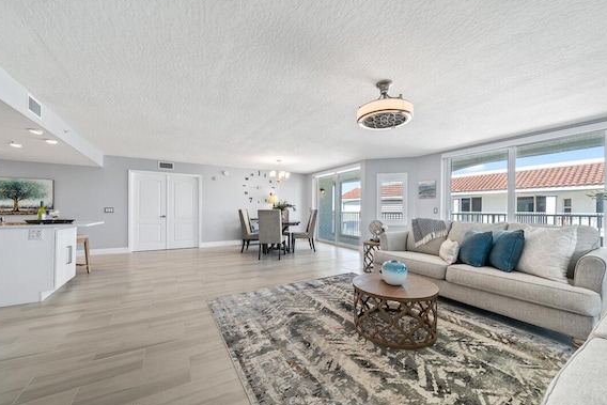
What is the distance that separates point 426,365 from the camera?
5.03 ft

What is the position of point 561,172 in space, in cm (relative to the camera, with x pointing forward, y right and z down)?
(364, 407, -46)

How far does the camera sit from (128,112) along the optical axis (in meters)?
3.28

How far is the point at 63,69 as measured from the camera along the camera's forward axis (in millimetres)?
2292

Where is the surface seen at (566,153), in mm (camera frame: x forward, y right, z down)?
(3606, 4100, -755)

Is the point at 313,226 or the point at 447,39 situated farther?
the point at 313,226

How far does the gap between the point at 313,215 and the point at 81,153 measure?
4623 millimetres

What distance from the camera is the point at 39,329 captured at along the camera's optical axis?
211 centimetres

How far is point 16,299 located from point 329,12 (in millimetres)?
4149

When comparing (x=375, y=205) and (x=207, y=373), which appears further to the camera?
(x=375, y=205)

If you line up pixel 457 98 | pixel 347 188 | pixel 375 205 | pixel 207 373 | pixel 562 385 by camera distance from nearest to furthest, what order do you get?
1. pixel 562 385
2. pixel 207 373
3. pixel 457 98
4. pixel 375 205
5. pixel 347 188

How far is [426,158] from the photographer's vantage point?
5.46m

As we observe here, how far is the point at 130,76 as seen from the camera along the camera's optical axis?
240cm

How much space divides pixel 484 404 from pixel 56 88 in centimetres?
444

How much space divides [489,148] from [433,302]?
3.86 metres

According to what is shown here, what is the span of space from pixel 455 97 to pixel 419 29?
4.42 ft

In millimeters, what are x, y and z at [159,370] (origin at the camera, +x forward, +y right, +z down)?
(1567, -946, 1114)

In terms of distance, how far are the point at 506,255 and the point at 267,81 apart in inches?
118

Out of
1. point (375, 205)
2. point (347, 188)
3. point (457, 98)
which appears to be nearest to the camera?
point (457, 98)

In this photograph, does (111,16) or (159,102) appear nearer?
(111,16)

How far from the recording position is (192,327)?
2.14 m

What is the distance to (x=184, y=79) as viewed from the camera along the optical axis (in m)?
2.45

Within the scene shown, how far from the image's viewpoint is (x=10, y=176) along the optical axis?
4.89 meters
